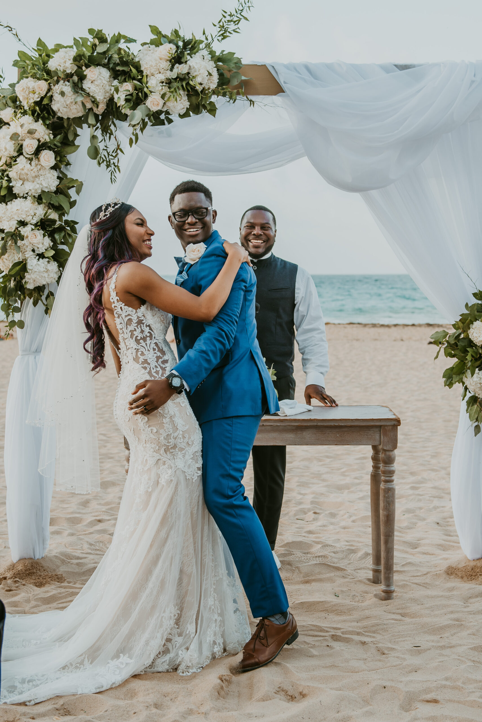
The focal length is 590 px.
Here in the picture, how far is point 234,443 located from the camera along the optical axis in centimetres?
252

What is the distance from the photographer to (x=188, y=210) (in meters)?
2.74

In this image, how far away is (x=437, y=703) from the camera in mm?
2242

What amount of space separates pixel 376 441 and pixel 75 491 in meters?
1.62

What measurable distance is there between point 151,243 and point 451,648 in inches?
90.6

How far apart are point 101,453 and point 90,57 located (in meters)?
4.54

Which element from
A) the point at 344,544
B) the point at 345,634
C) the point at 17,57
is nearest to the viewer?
the point at 345,634

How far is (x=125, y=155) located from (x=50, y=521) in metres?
2.85

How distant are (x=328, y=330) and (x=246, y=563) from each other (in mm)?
21250

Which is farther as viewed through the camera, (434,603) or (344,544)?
(344,544)

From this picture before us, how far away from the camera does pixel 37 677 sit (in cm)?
236

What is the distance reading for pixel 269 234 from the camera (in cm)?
394

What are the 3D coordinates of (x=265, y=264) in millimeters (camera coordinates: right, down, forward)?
(166, -654, 3984)

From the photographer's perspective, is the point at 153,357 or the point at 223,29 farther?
the point at 223,29

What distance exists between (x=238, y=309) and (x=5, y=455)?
1.99 meters

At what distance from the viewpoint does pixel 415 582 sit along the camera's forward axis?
11.6 ft

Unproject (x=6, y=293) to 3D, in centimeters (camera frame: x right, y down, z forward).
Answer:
(-140, -40, 351)

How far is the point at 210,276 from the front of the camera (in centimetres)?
255

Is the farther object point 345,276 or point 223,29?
point 345,276

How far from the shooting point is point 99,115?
3436 millimetres

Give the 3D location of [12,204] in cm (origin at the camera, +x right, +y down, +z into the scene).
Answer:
(-133, -91, 342)

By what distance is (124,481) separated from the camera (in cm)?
582

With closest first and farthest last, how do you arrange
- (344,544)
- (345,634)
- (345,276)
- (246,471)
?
1. (345,634)
2. (344,544)
3. (246,471)
4. (345,276)
